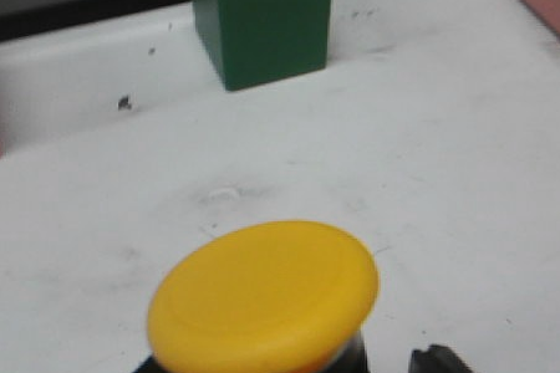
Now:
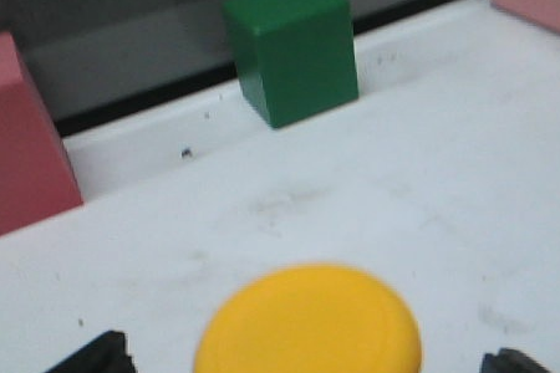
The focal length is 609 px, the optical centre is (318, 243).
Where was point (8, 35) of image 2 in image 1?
out of view
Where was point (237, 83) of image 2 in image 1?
[190, 10]
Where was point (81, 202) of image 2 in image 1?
out of view
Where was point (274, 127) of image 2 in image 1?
[228, 88]
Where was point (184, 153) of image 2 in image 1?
[122, 103]
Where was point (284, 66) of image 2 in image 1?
[248, 27]
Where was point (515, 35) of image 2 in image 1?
[502, 13]
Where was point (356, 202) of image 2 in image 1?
[307, 210]
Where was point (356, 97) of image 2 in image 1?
[323, 65]
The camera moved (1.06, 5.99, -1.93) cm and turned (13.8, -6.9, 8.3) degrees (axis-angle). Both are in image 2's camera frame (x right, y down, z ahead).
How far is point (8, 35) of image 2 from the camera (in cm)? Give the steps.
Same point in image 1: out of view, so can't triangulate
Estimated depth ≈ 27.3 cm
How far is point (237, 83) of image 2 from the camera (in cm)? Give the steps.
Same point in image 1: (190, 10)
Lens distortion: small
With the camera's turn undone = (190, 10) rotated by (-13.8, 6.9, -8.3) degrees = (250, 183)
Shift in y = 183 - 83 = 100 px
Pixels from centre = 183 - 243 = -60 px
Depth = (focal length × move down - pixels from centre × move ahead) / shift = (609 × 5.99 - (-60) × (-1.93)) / 100 = (3647.91 - 115.8) / 100 = 3532.11 / 100 = 35.3 cm
